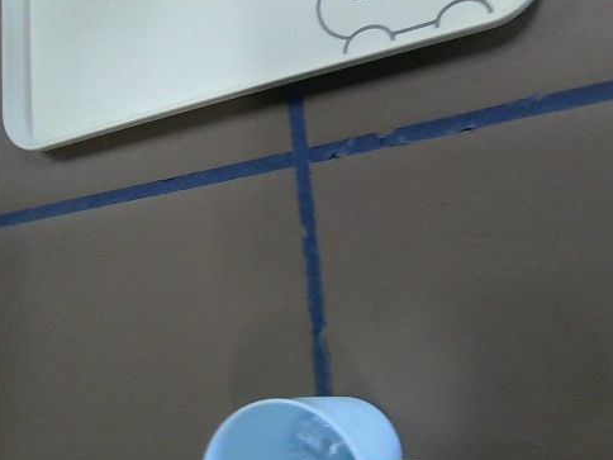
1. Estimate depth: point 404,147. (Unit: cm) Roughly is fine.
In this image, the depth of point 404,147 is roughly 32 cm.
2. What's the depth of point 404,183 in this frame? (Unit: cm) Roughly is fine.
In camera coordinates, point 404,183 has a depth of 32 cm.
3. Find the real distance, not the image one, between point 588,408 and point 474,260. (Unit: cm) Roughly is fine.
From point 588,408 to point 474,260 it is 9 cm.
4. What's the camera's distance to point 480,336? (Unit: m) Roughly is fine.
The camera sees point 480,336 at a depth of 0.29 m.
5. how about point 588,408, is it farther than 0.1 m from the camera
Yes.
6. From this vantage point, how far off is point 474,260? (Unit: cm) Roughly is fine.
The camera sees point 474,260 at a depth of 30 cm.
